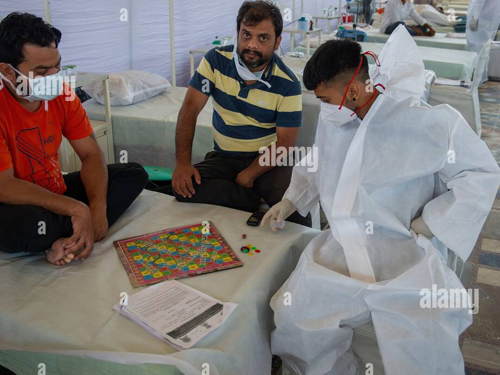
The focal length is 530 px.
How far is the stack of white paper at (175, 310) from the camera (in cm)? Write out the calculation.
Opposite edges: (122, 294), (215, 330)
Real size ≈ 26.8 cm
Size in pixels = √((215 − 122)² + (330 − 294)²) = 100 px
Distance = focal length × real size ÷ size in pixels = 530 × 26.8 ÷ 100 = 142.0 cm
